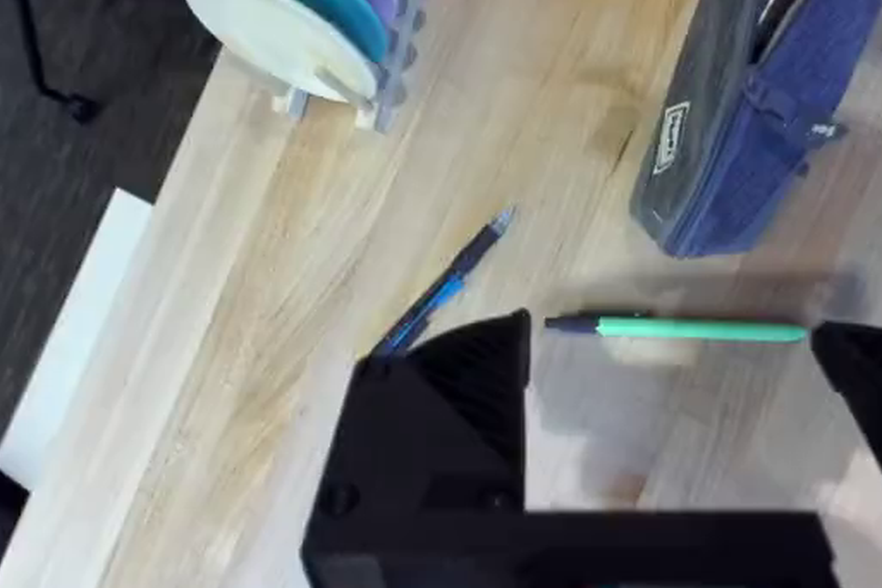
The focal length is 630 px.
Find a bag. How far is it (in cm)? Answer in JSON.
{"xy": [779, 30], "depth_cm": 27.8}
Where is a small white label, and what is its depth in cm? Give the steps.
Location: (676, 114)
Opposite edges: (661, 172), (678, 104)
Size in pixels = √((678 − 661)² + (172 − 104)²) = 70 px
Real size ≈ 3.7 cm
Distance from the camera = focal length × real size ÷ size in pixels = 630 × 3.7 ÷ 70 = 33.3 cm
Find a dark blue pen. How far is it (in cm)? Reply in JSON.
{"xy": [411, 324], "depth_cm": 39.9}
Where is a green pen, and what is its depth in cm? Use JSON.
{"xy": [583, 324], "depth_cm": 37.0}
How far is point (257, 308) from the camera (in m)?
0.436
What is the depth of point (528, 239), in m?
0.393
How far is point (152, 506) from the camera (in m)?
0.440
